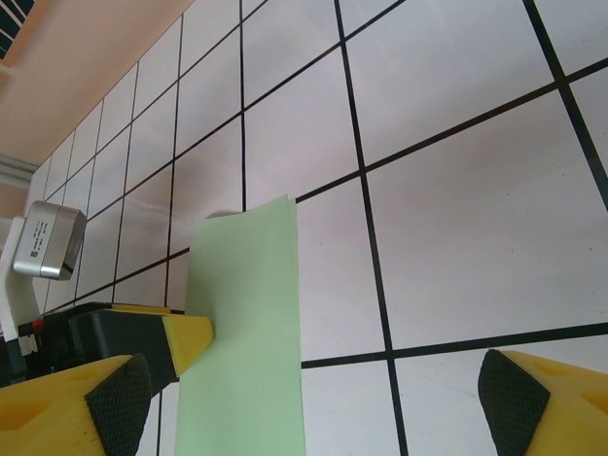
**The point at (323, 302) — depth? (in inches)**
~8.4 in

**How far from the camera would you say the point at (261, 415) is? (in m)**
~0.223 m

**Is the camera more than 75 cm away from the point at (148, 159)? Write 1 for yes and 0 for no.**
0

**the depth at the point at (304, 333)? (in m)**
~0.217 m

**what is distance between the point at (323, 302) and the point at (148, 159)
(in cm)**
~28.8 cm

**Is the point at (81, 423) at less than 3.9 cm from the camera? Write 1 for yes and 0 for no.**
0

